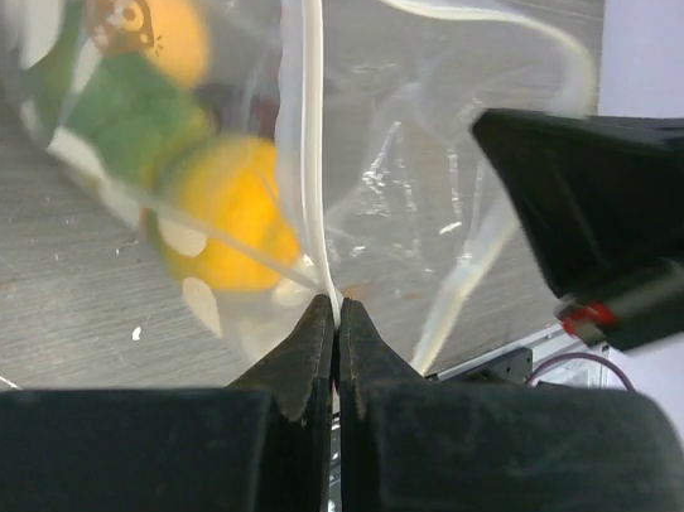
Can you tell if the spot at pixel (433, 225) is more than 20cm away from the camera? Write 1 for yes and 0 for no. Answer: 1
How much farther than the spot at pixel (506, 488) is the spot at pixel (428, 46) from the camera? In cm, please. A rough figure will do. Just the number. Answer: 42
Please report the distance between the lens and the spot at pixel (477, 92). In cm, please. A rough figure will do. Just the number. Answer: 49
What depth does the camera see the spot at pixel (359, 384) at? In cm, please. A rough figure will do. Just the number. Answer: 8
I want to know how far the spot at pixel (500, 119) is from the camera. In cm, please. A rough figure will do. Just the number. Answer: 19
